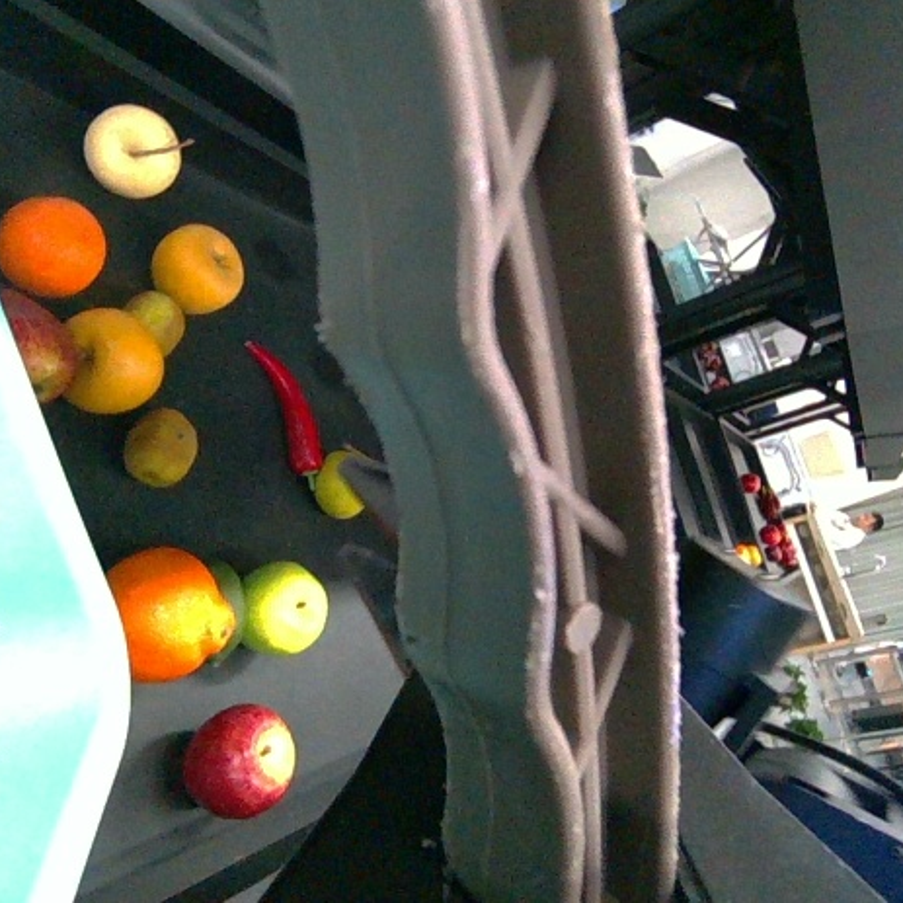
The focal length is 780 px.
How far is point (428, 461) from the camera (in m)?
0.065
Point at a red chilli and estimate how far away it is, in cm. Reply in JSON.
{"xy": [305, 459], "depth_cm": 78.3}
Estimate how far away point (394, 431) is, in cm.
6.6
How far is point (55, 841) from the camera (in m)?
0.191
